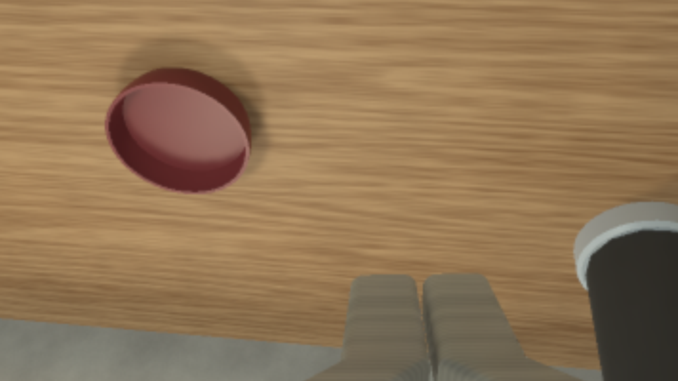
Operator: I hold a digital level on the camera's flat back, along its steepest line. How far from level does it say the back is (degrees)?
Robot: 45 degrees
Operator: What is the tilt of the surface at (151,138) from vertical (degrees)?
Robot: 90 degrees
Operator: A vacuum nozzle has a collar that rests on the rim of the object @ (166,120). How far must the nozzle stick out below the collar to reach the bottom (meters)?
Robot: 0.018 m
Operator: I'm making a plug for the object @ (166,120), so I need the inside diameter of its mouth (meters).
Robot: 0.089 m
